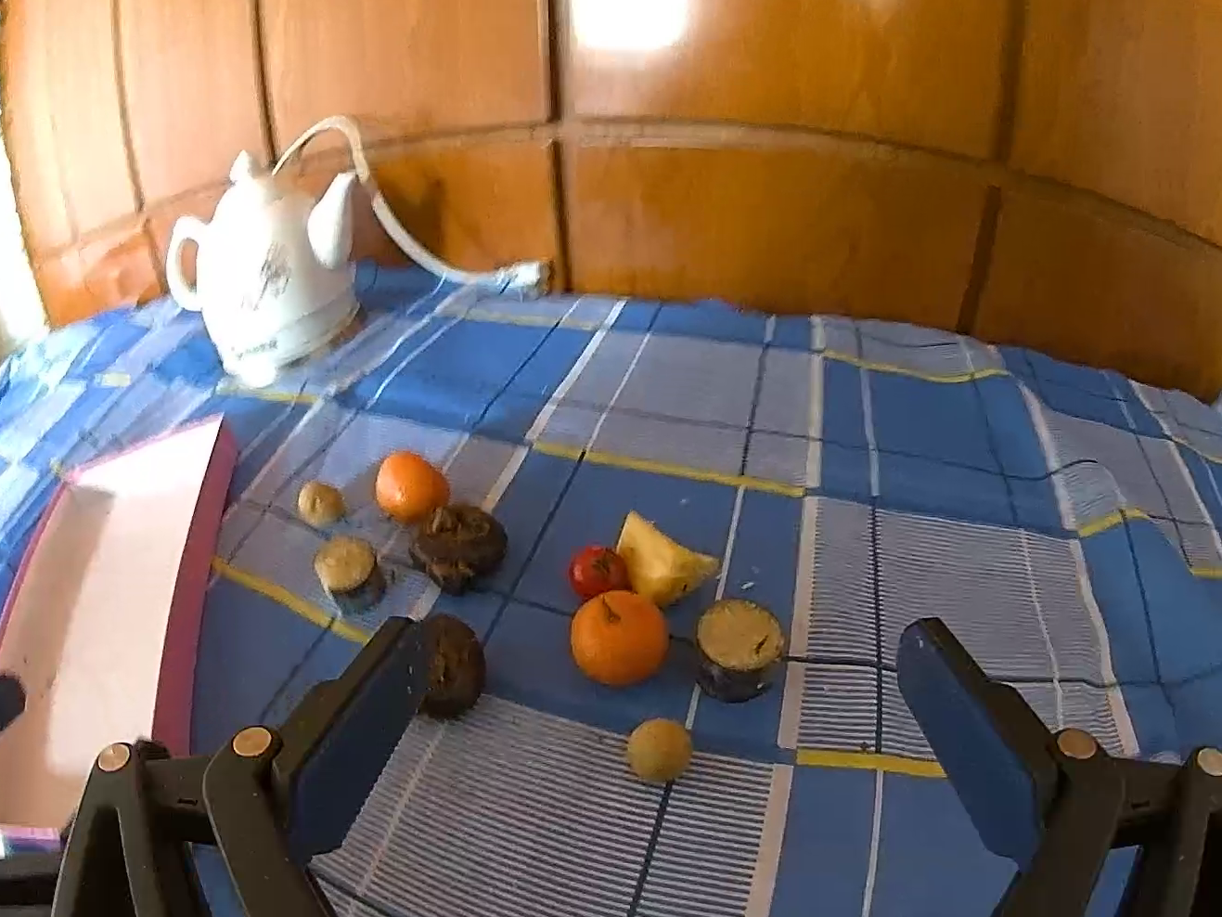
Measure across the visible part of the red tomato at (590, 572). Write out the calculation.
Actual size ~ 2.6 cm
Edge pixels: (568, 578), (625, 563)
Apparent size = sqrt((625 - 568)**2 + (578 - 563)**2) = 59 px
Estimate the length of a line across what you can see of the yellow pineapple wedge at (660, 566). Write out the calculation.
Actual size ~ 4.2 cm
Edge pixels: (618, 541), (696, 588)
Apparent size = sqrt((696 - 618)**2 + (588 - 541)**2) = 91 px
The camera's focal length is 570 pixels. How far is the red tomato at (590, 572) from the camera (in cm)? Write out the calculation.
Distance from the camera = focal length * actual size / apparent size = 570 * 2.6 / 59 = 25.1 cm
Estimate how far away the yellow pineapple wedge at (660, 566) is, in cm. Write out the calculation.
Distance from the camera = focal length * actual size / apparent size = 570 * 4.2 / 91 = 26.3 cm
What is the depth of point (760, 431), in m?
0.358
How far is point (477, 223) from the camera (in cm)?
51.9
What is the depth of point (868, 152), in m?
0.406
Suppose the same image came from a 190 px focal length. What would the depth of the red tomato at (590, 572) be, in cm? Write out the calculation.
Distance from the camera = focal length * actual size / apparent size = 190 * 2.6 / 59 = 8.4 cm
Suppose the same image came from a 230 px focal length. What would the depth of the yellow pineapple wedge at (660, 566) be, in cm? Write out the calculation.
Distance from the camera = focal length * actual size / apparent size = 230 * 4.2 / 91 = 10.6 cm
